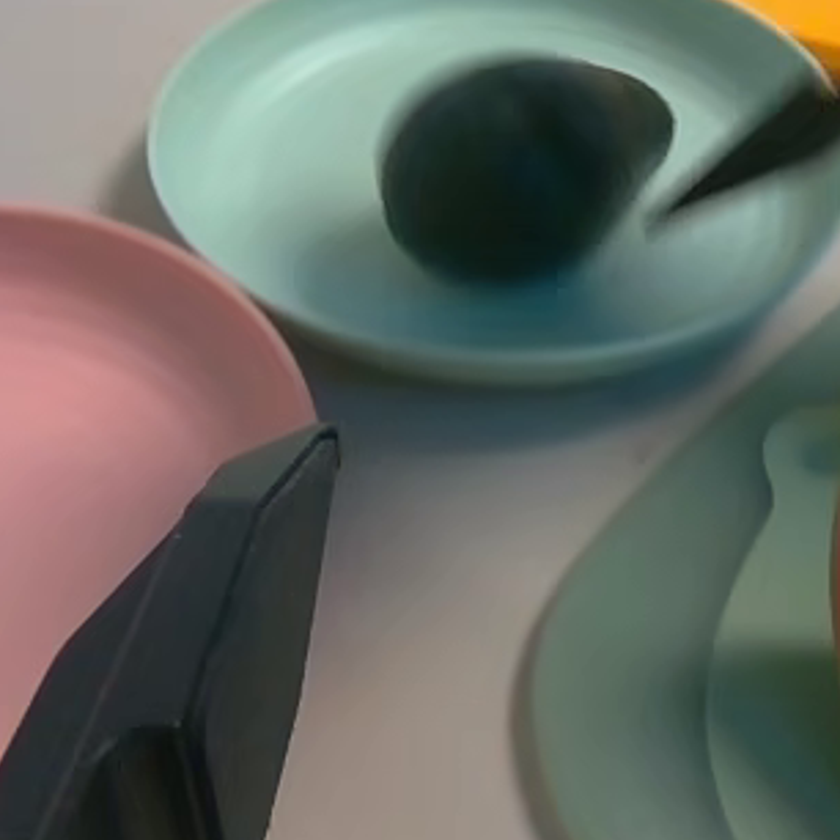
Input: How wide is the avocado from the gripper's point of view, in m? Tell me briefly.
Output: Something like 0.064 m.
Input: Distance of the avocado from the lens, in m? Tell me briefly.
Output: About 0.246 m.
